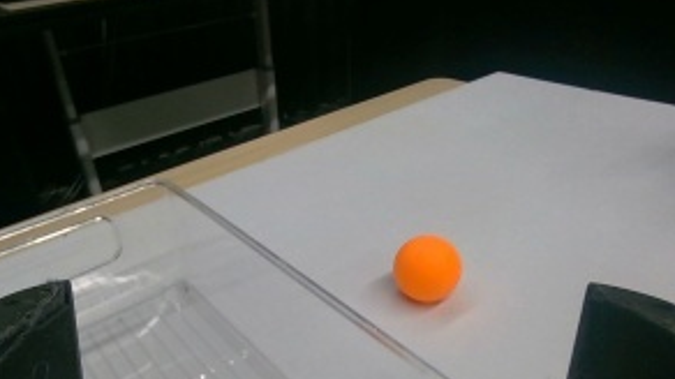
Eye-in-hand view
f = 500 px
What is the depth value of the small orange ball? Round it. ~0.29 metres
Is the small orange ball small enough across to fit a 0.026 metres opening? no
